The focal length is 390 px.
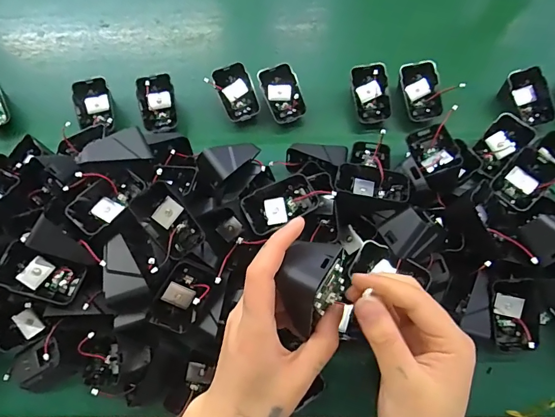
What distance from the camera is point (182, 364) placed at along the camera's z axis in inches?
14.79

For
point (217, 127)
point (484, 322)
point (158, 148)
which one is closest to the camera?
point (484, 322)

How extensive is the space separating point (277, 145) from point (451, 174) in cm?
19.7

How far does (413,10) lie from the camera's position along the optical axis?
699mm

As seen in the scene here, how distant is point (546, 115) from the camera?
0.467 m

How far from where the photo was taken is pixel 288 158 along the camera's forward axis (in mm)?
450

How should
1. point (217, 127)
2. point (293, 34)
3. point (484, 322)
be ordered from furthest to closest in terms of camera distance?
point (293, 34), point (217, 127), point (484, 322)

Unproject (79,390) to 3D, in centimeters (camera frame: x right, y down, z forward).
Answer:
(-19.8, 18.1, 39.3)

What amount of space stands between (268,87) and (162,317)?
0.296 m

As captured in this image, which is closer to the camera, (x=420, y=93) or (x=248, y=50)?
(x=420, y=93)

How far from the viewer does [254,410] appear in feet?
0.840

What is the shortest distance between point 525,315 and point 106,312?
1.329 ft

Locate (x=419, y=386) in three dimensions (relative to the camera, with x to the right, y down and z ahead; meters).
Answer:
(0.085, 0.106, 0.235)

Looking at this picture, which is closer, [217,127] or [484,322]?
[484,322]

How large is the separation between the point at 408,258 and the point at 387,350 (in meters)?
0.149

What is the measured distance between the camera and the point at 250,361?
249mm

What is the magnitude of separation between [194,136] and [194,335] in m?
0.249

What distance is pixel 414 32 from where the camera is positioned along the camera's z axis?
71.2 centimetres

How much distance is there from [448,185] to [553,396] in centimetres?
22.5

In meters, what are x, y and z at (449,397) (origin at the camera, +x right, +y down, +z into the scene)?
(0.104, 0.115, 0.239)

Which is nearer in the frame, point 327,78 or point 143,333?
point 143,333

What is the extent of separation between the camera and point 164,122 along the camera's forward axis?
49.6 centimetres

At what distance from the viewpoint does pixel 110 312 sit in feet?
1.225
